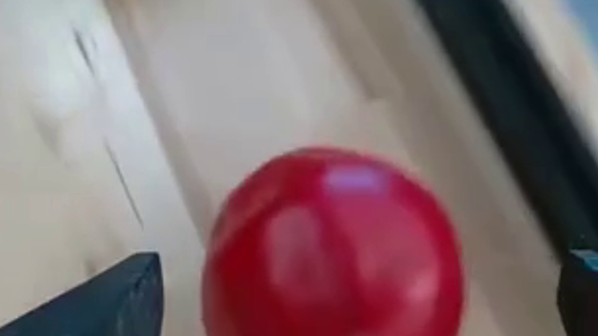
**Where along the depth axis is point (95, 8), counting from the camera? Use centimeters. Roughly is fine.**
22cm

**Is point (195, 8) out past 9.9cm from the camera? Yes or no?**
Yes

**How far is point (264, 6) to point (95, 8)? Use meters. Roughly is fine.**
0.06m

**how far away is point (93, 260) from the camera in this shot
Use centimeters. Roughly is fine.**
20cm

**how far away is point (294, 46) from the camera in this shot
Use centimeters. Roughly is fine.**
21cm

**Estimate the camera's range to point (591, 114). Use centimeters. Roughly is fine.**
19cm

